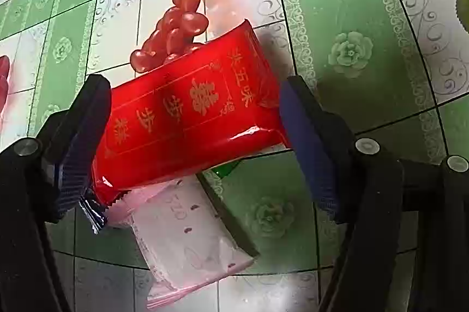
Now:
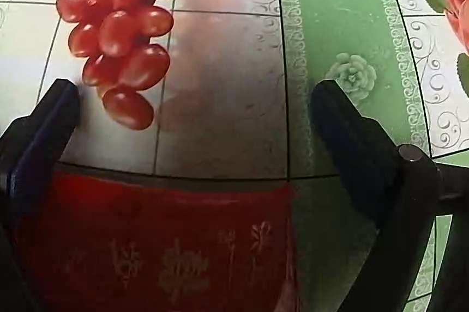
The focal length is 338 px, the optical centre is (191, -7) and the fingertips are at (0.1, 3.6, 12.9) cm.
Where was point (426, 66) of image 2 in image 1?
[421, 20]
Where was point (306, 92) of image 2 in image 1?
[313, 76]
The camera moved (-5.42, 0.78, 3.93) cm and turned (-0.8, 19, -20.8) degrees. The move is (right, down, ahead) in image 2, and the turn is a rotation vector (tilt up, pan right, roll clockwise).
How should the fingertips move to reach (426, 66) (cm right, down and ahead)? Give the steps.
In image 1: (421, 20)
Lens distortion: too large to triangulate
Depth by eye ≈ 12.1 cm
Right of the camera ≈ 10.4 cm
Down from the camera ≈ 3.2 cm
From the fingertips = (right, down, depth) - fingertips = (10.4, 3.2, 12.1) - (0.1, 3.6, 12.9) = (10.3, -0.4, -0.8) cm
If I closed now, would that point be between the fingertips? no
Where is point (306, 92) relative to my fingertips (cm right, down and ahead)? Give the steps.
In image 1: (313, 76)
Lens distortion: significant, but it mostly cancels in the depth
With the camera's turn undone = (313, 76) rotated by (0.8, -19, 20.8) degrees = (164, 84)
Disparity in x = 164 - 306 = -142 px
Pixels from centre = 164 - 191 = -27 px
Depth = (focal length × move right - pixels from centre × move ahead) / disparity = (338 × (-5.42) - (-27) × 3.93) / (-142) = (-1831.96 - (-106.11)) / (-142) = -1725.85 / (-142) = 12.2 cm
Right of the camera ≈ 4.4 cm
Down from the camera ≈ 3.8 cm
From the fingertips = (right, down, depth) - fingertips = (4.4, 3.8, 12.2) - (0.1, 3.6, 12.9) = (4.3, 0.2, -0.7) cm
If I closed now, would that point be between the fingertips? maybe
